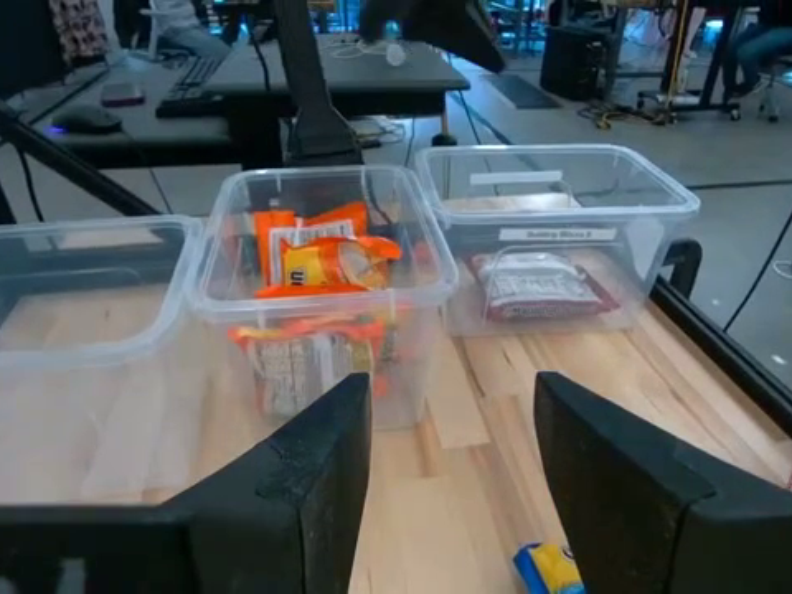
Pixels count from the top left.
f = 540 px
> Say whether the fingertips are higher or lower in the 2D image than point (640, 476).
Higher
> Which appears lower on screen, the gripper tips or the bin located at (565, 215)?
The gripper tips
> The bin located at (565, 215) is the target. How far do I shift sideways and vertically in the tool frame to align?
Right 5.0 inches, down 1.6 inches
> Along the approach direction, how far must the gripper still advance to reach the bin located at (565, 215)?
14.8 inches
